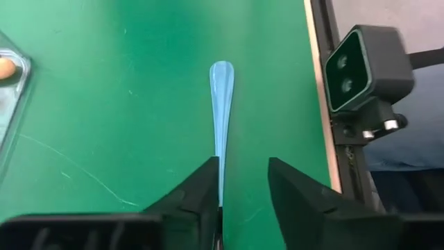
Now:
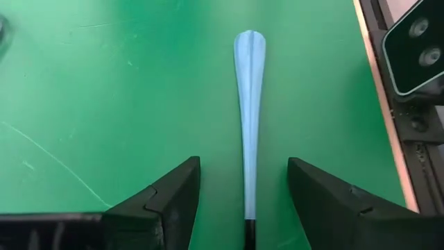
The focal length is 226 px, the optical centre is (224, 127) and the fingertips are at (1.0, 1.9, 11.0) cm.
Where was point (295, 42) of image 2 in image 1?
[261, 64]
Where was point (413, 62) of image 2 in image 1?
[338, 87]
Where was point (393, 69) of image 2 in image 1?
[329, 91]
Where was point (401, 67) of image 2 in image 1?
[332, 90]
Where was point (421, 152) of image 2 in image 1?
[351, 152]
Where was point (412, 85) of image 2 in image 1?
[338, 104]
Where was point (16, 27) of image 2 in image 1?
[40, 66]
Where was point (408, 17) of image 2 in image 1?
[336, 53]
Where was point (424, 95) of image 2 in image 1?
[347, 112]
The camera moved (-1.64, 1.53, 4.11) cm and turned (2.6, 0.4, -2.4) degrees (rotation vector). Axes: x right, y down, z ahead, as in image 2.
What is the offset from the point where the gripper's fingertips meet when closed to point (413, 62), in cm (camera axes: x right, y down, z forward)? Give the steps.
Match in image 1: (338, 87)
Lens distortion: small
Without the rotation = (338, 87) rotated by (-2.6, -0.4, 2.4) degrees = (337, 102)
Shift in x = 337 - 413 = -76 px
Pixels from centre = 337 - 224 = 113 px
Depth = (focal length · move right - pixels from centre · move ahead) / shift = (226 · (-1.64) - 113 · 4.11) / (-76) = (-370.64 - 464.43) / (-76) = -835.07 / (-76) = 11.0 cm
Right of the camera ≈ 9.4 cm
Down from the camera ≈ -3.2 cm
From the fingertips = (right, down, depth) - fingertips = (9.4, -3.2, 11.0) - (1.0, 1.9, 11.0) = (8.4, -5.1, 0.0) cm
Between the fingers? no
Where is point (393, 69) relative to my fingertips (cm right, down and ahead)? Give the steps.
Match in image 1: (329, 91)
Lens distortion: small
Without the rotation = (329, 91) rotated by (-2.6, -0.4, 2.4) degrees = (328, 106)
Shift in x = 328 - 393 = -65 px
Pixels from centre = 328 - 224 = 104 px
Depth = (focal length · move right - pixels from centre · move ahead) / shift = (226 · (-1.64) - 104 · 4.11) / (-65) = (-370.64 - 427.44) / (-65) = -798.08 / (-65) = 12.3 cm
Right of the camera ≈ 9.4 cm
Down from the camera ≈ -3.2 cm
From the fingertips = (right, down, depth) - fingertips = (9.4, -3.2, 12.3) - (1.0, 1.9, 11.0) = (8.4, -5.1, 1.3) cm
Between the fingers? no
